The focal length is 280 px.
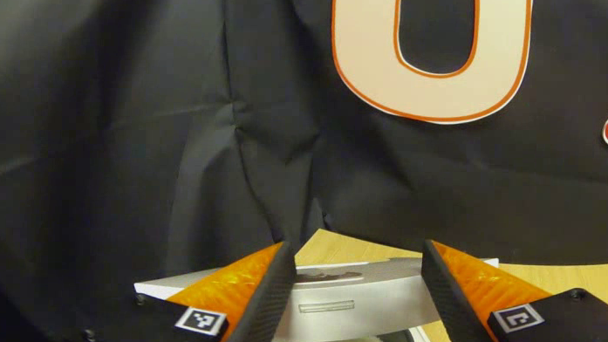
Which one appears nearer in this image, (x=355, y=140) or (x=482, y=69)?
(x=482, y=69)

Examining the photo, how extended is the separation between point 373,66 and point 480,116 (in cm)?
13.9

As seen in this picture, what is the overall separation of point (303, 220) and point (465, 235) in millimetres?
347

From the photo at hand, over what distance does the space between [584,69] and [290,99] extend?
43.3 cm

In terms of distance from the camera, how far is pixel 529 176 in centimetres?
22.8

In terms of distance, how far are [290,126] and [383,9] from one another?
0.290m

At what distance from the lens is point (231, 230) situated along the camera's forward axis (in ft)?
1.915

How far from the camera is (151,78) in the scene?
420mm

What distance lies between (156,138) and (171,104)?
0.075 m

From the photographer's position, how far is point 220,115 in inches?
19.97

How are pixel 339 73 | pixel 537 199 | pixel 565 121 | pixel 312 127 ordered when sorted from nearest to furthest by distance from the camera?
pixel 565 121 → pixel 537 199 → pixel 339 73 → pixel 312 127

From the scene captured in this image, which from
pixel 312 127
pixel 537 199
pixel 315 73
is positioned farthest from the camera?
pixel 312 127

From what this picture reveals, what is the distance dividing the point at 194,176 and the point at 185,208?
78 millimetres

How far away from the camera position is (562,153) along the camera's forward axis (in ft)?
0.633

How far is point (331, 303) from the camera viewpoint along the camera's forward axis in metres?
0.141

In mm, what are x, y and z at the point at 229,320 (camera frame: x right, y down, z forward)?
(-29, 63, 86)

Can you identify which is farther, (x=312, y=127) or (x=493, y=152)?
(x=312, y=127)

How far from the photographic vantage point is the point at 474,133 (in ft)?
0.823

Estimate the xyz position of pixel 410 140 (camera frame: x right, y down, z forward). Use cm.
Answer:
(12.3, -3.8, 30.5)

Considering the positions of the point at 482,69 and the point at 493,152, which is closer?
the point at 482,69

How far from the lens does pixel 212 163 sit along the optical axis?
1.726ft

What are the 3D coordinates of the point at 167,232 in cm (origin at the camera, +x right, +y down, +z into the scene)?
(-28.4, 15.2, 51.7)

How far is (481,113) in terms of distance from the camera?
0.759ft
